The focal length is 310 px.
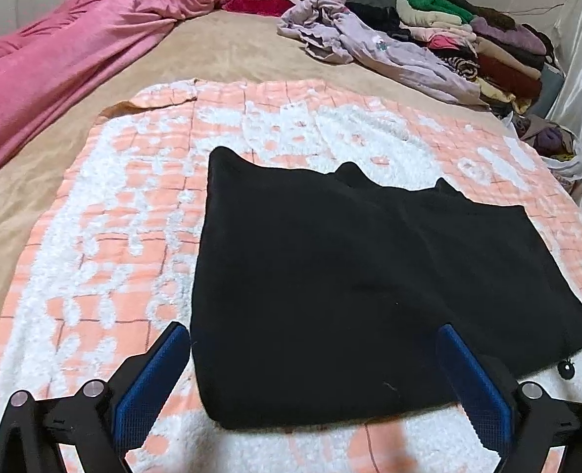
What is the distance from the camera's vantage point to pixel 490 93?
129.3cm

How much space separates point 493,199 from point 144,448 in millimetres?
509

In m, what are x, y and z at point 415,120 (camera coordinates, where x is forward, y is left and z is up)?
(0.532, -0.241, 0.230)

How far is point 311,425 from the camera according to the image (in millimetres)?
167

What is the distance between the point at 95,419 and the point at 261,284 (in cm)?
15.8

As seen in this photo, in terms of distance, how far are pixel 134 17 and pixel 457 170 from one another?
81.5 centimetres

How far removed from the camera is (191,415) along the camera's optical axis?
0.512ft

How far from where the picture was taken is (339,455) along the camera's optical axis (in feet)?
0.51

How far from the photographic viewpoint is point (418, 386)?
0.18 metres

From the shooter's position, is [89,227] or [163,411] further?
[89,227]

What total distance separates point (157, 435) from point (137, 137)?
0.34 metres

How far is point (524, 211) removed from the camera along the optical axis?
344 millimetres

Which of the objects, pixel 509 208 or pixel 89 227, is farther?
pixel 509 208

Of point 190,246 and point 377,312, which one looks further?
point 190,246

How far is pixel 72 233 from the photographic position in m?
0.23

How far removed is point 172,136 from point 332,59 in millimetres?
541

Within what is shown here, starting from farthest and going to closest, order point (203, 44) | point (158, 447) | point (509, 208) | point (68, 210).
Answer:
point (203, 44) > point (509, 208) > point (68, 210) > point (158, 447)

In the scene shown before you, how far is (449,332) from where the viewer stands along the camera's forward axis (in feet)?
0.31

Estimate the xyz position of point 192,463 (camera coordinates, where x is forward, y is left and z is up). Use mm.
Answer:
(136, 61, -133)

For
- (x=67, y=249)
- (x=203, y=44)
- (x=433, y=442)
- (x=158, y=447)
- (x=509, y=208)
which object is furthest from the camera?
(x=203, y=44)

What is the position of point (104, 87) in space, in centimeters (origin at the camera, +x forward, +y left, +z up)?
(46.5, 37.3, 29.3)

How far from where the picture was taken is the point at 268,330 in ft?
0.62

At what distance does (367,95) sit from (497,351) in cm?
54.1
